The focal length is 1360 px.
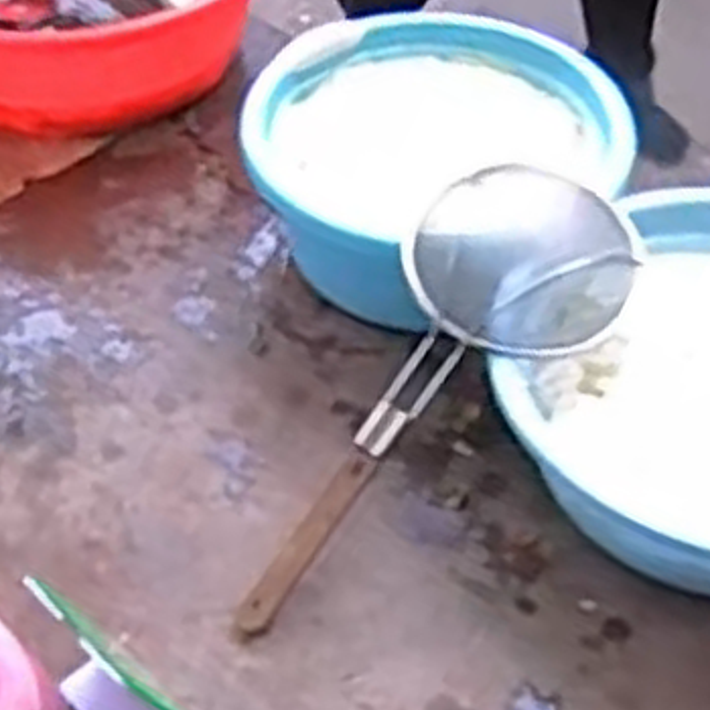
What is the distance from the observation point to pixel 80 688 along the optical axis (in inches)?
39.62

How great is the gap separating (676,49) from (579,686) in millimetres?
1832

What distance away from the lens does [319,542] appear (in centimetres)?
105.4

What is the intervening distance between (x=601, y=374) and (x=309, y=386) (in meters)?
0.26

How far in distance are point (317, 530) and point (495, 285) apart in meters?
0.24

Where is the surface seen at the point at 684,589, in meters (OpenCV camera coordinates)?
(0.247, 0.176, 1.060)

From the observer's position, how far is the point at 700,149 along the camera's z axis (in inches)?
98.30

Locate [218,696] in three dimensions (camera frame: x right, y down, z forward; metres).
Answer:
(-0.102, 0.253, 1.016)

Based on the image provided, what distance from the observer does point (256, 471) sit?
3.793 ft

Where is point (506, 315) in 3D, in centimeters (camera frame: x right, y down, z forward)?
(12.0, -3.2, 110.2)

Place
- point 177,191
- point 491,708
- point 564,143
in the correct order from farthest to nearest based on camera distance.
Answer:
point 177,191 > point 564,143 > point 491,708

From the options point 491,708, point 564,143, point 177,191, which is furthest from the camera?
point 177,191

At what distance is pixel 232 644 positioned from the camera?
1.05 meters

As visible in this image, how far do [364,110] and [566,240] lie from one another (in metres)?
0.28

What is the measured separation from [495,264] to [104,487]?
0.38 m

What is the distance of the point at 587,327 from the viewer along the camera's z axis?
1.12 metres

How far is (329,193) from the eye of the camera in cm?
126.4

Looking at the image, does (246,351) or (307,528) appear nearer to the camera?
(307,528)

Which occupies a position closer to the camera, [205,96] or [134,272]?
[134,272]

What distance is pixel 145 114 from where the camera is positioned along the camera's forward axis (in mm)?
1464

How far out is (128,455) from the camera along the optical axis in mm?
1168

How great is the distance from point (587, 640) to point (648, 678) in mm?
53
